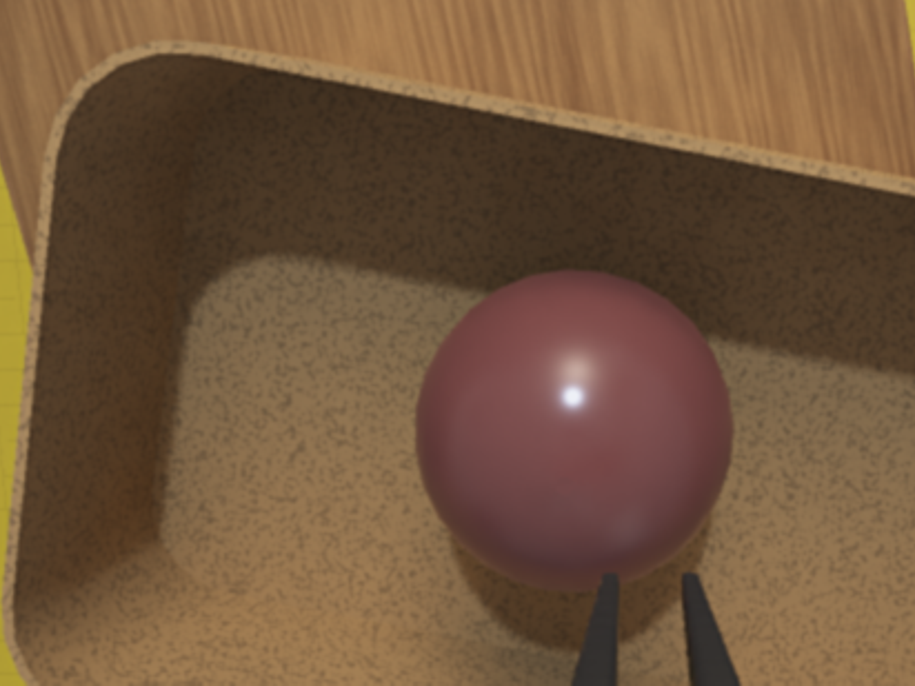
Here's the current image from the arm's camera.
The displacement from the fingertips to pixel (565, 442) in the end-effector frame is 1.4 cm to the left, 0.2 cm up and 4.9 cm forward.
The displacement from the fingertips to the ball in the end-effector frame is 1.3 cm to the left, 0.4 cm up and 4.9 cm forward.
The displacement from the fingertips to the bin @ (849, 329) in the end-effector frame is 5.0 cm to the right, 0.6 cm up and 11.4 cm forward.
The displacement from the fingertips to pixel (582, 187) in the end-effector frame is 1.4 cm to the left, 4.0 cm up and 11.6 cm forward.
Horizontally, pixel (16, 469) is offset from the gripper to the left.
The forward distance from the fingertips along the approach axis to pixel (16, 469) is 5.6 cm.
